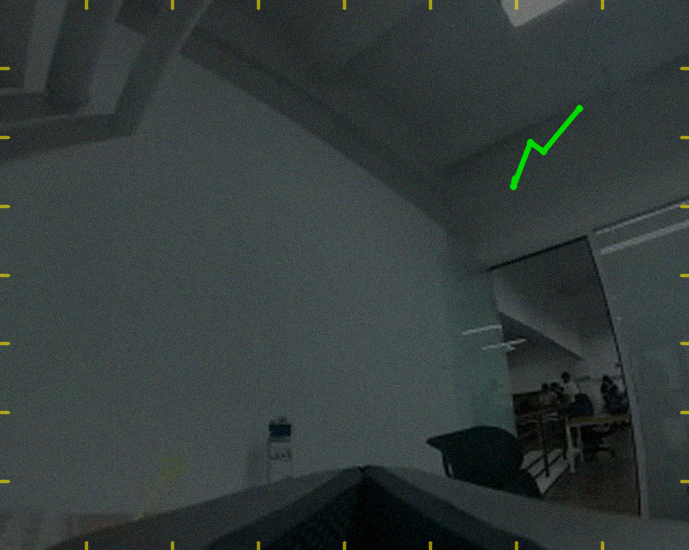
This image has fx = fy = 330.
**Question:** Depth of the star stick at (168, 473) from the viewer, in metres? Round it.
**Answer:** 0.8 m

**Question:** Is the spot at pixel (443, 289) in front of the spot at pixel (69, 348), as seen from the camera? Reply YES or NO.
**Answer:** NO

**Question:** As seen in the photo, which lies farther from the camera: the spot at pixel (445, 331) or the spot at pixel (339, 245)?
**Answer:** the spot at pixel (445, 331)

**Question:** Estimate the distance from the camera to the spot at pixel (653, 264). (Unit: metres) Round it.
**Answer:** 1.9 m

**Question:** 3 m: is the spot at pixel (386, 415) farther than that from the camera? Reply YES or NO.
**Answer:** NO

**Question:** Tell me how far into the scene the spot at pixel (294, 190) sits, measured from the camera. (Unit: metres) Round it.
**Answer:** 1.5 m

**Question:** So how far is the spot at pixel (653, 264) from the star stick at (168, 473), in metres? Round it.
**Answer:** 3.1 m

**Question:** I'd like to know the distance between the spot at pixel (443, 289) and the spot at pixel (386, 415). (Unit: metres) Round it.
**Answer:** 1.1 m

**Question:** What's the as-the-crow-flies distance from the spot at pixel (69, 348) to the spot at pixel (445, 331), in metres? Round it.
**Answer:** 1.9 m

